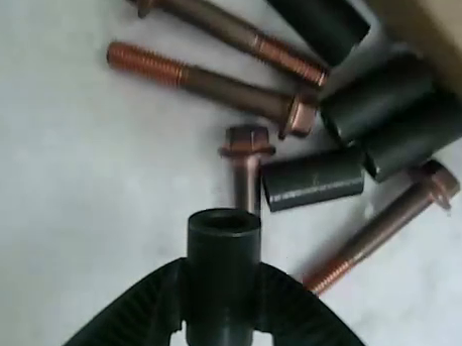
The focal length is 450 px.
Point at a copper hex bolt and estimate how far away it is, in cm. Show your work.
Position in the image: (293, 113)
Opposite edges: (108, 63), (313, 122)
Size in the image = √((313 − 108)² + (122 − 63)²) = 213 px
Real size ≈ 7.7 cm
Distance from the camera = focal length × real size / size in the image = 450 × 7.7 / 213 = 16.3 cm
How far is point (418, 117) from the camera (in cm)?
16.1
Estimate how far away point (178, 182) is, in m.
0.182
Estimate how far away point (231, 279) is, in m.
0.117
